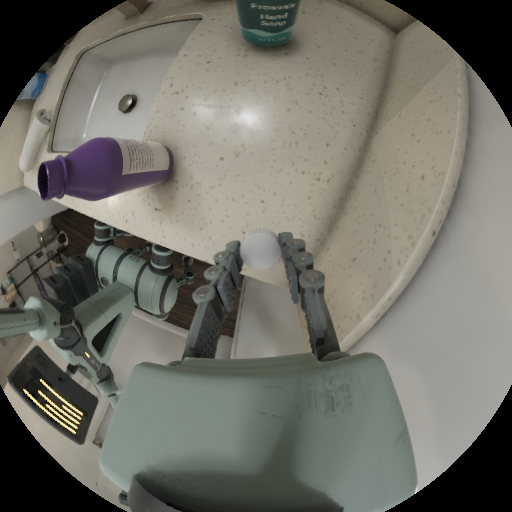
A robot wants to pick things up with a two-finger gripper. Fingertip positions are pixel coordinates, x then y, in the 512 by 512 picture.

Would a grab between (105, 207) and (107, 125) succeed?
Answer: No

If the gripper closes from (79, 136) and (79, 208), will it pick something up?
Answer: Yes

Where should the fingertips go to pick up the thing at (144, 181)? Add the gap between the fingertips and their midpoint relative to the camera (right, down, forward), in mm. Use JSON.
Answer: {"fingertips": [[79, 137], [80, 207]], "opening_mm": 61, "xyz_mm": [-145, -68, 74]}

